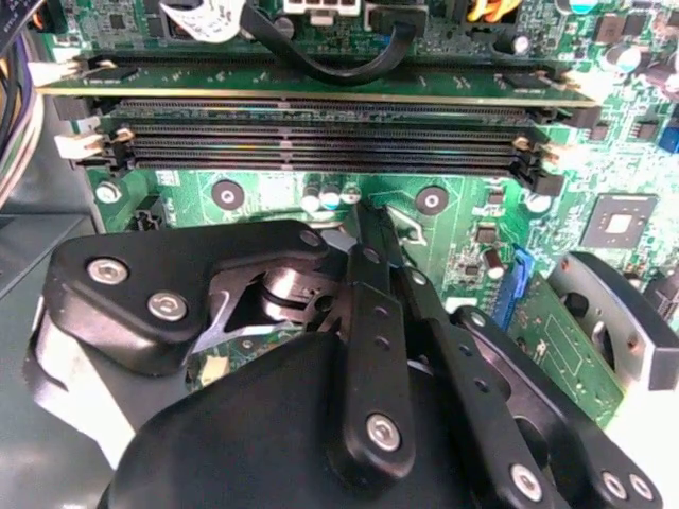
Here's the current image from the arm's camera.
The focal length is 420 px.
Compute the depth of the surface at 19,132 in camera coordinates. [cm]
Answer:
13.5 cm
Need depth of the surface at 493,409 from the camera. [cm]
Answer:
7.8 cm
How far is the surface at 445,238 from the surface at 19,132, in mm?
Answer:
153 mm
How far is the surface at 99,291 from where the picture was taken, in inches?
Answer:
2.7 in
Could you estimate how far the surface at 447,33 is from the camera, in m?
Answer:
0.125 m
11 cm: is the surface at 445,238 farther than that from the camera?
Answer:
yes
